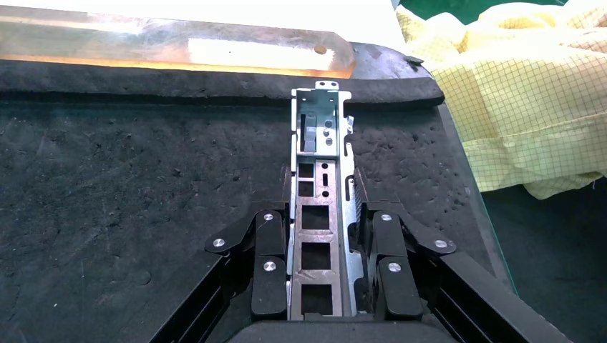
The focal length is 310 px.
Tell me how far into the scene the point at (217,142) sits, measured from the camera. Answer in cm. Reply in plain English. Looking through the camera, the point at (217,142) is about 18.0cm away.
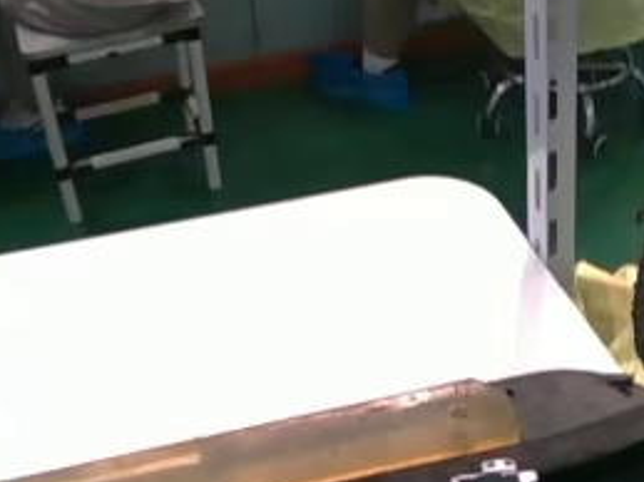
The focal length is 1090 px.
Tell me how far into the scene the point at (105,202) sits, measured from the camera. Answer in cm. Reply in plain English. Looking through the camera, the point at (105,202) is about 234.2cm away.
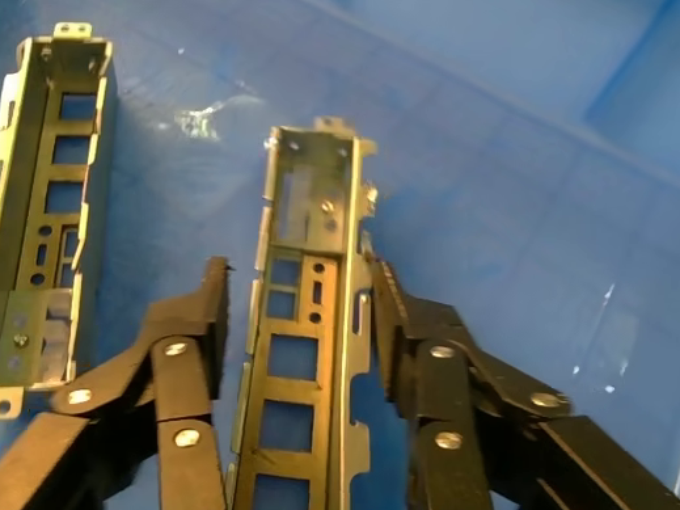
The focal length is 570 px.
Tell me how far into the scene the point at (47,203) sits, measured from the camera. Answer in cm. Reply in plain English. Looking through the camera, the point at (47,203) is about 17.8cm away.
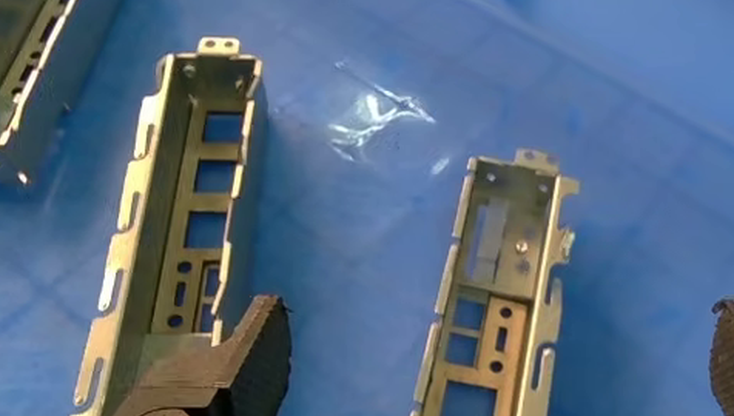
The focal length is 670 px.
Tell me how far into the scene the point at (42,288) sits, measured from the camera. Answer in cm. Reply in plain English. Looking through the camera, the point at (42,288) is about 21.3cm away.
